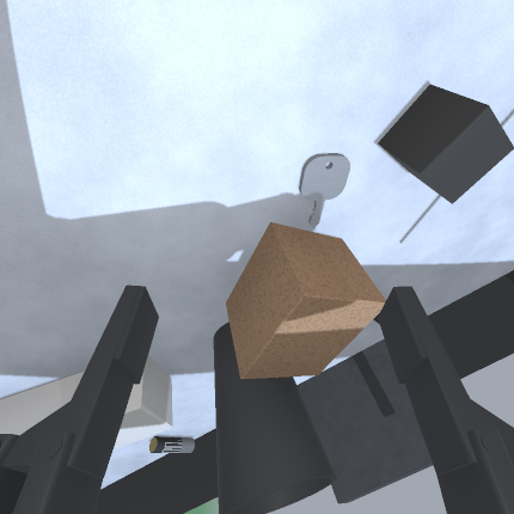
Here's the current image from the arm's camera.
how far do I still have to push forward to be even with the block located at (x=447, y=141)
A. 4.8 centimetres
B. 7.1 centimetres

A

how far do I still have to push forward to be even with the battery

0.7 centimetres.

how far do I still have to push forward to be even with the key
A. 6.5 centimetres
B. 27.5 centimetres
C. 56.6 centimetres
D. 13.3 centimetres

A

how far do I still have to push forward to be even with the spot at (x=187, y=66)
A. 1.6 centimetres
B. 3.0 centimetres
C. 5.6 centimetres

C

